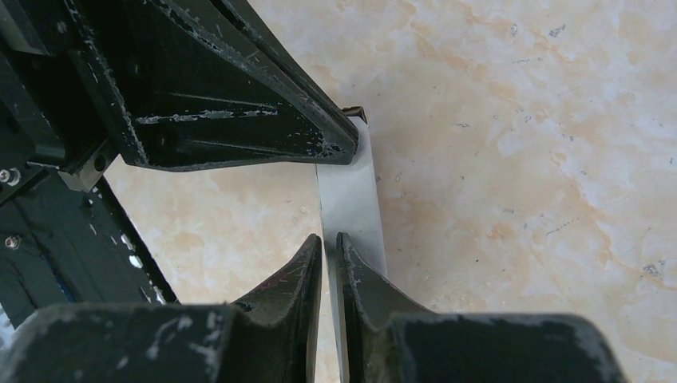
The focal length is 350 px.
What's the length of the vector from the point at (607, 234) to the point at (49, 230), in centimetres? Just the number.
38.5
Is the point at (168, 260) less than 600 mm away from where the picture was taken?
yes
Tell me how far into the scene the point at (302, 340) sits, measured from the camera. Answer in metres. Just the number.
0.081
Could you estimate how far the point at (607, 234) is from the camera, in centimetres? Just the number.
20.5
